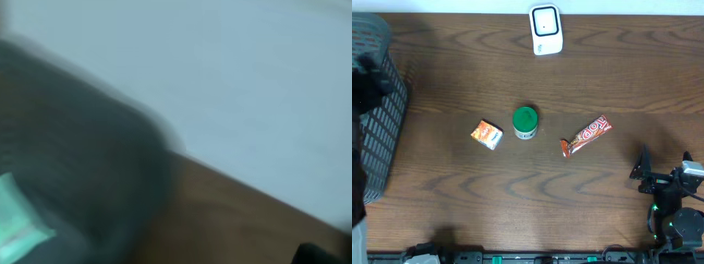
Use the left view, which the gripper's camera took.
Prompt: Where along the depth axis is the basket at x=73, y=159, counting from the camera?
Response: Approximately 43.1 centimeters.

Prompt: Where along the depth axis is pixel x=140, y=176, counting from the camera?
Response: Approximately 38.2 centimeters.

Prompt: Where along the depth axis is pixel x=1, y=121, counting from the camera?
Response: Approximately 45.2 centimeters.

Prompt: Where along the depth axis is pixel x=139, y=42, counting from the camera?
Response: Approximately 61.6 centimeters.

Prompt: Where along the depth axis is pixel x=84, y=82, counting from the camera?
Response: Approximately 36.9 centimeters.

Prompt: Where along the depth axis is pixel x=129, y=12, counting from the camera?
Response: Approximately 58.9 centimeters.

